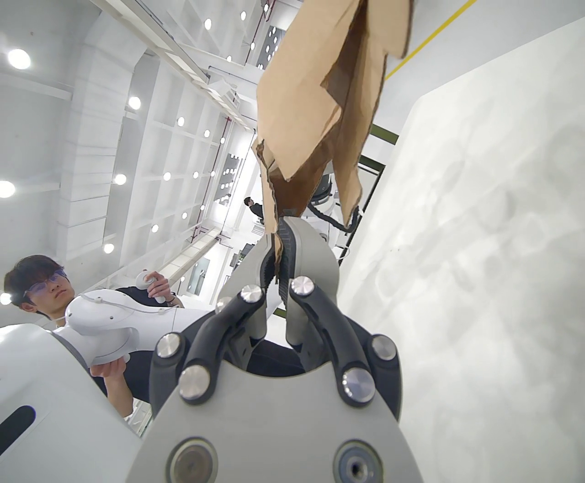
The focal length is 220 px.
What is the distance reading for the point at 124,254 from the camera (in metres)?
4.584

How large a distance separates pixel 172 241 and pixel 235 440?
6.415 m

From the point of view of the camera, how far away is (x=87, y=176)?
339.2 centimetres

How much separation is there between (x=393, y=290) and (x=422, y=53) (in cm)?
282.0

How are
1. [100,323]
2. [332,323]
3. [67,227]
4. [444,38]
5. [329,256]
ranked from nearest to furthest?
[332,323], [329,256], [100,323], [444,38], [67,227]

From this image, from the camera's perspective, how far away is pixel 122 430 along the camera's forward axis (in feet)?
0.936

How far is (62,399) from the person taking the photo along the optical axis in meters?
0.249

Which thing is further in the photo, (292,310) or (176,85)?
(176,85)

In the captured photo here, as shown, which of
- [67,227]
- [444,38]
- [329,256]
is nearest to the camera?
[329,256]

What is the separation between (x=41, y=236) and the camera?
10.267 ft

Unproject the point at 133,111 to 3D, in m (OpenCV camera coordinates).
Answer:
(-2.671, -2.187, 3.798)

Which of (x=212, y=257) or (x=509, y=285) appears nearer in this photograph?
(x=509, y=285)

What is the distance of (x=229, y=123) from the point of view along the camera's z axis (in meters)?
6.521

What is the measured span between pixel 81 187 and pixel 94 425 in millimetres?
4400

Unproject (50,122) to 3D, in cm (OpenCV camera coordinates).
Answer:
(-311.6, -150.9, 271.9)

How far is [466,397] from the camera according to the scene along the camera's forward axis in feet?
0.673

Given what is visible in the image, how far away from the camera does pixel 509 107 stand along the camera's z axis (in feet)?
0.830

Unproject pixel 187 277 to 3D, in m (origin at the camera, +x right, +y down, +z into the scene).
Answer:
(-2.528, 1.136, 5.802)

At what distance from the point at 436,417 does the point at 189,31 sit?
19.514 feet

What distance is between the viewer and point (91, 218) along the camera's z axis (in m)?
3.720

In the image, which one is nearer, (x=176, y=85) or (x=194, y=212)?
(x=176, y=85)

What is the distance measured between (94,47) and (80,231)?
109.65 inches

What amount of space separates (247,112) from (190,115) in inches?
68.49
